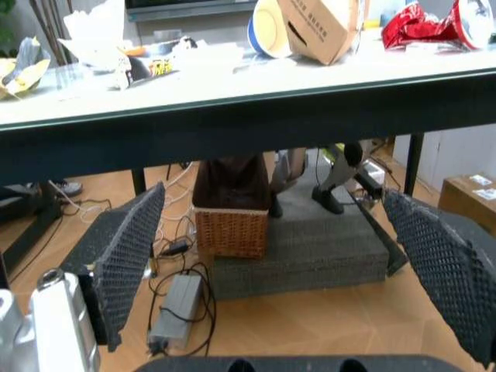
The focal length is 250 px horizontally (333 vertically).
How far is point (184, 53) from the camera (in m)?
0.385
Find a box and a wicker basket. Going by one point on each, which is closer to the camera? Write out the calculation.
Box: pixel (322, 27), depth ≈ 29.4 cm
Wicker basket: pixel (229, 232), depth ≈ 107.4 cm
Comparison: 29.4 < 107.4
Closer: box
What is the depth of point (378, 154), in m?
2.174
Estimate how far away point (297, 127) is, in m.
0.236
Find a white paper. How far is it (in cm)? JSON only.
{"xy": [483, 181], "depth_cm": 129.1}
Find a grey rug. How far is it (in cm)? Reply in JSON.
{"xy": [318, 248], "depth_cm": 114.7}
